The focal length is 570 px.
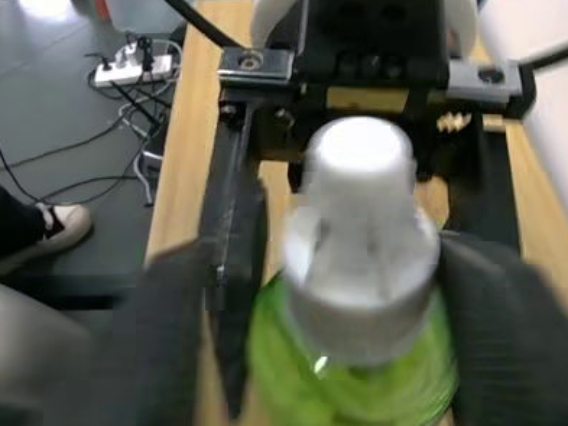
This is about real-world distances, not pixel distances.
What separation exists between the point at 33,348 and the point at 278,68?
0.37m

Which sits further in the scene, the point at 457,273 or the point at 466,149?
the point at 466,149

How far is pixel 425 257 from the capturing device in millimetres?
92

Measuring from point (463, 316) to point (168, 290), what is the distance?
0.04 m

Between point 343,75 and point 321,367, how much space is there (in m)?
0.07

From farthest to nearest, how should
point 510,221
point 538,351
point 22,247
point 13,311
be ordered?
point 22,247
point 13,311
point 510,221
point 538,351

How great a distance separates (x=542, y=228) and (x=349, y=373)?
33.5 centimetres

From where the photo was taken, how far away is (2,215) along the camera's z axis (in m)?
1.01

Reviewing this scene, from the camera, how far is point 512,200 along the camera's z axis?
132 mm

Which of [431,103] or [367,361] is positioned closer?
[367,361]

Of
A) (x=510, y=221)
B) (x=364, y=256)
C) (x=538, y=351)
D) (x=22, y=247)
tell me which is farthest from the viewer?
(x=22, y=247)

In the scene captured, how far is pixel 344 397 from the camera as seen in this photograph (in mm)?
101

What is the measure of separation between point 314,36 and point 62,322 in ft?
1.35

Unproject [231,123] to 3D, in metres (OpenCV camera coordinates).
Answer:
(-0.013, -0.023, 0.144)

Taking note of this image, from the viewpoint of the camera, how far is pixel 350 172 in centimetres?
8.2

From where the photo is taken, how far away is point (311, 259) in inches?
3.62

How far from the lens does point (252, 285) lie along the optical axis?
0.384 ft

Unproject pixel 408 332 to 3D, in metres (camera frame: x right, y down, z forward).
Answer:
(0.021, 0.020, 0.097)

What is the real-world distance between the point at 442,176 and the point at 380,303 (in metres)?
0.08

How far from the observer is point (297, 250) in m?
0.09

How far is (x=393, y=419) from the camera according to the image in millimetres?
101

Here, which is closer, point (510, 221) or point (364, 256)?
point (364, 256)

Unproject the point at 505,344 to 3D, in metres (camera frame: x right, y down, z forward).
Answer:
(0.028, 0.017, 0.073)
